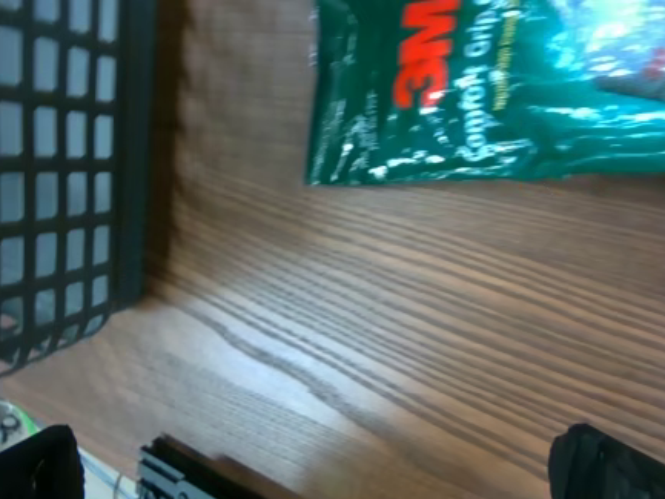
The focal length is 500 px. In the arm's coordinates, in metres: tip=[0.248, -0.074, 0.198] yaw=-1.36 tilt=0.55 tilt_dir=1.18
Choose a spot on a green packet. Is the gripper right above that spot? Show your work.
Green packet: pixel (478, 89)
Where the gripper would land: (489, 287)
Error right in the image ~ -0.006 m
Error up in the image ~ 0.101 m
Image right, in the arm's axes = (cos(yaw), sin(yaw)) = (cos(-1.36), sin(-1.36)) = (0.209, -0.978)
Image up, in the arm's axes = (-sin(yaw), cos(yaw)) = (0.978, 0.209)
Move = error right * image right + error up * image up = -0.006 * (0.209, -0.978) + 0.101 * (0.978, 0.209) = (0.098, 0.027) m
Goal = tip + move = (0.248, -0.074) + (0.098, 0.027) = (0.346, -0.047) m
Distance to move = sqrt(0.098**2 + 0.027**2) = 0.102 m
Lined up (within 0.02 m)? 0.102 >= 0.02, so no
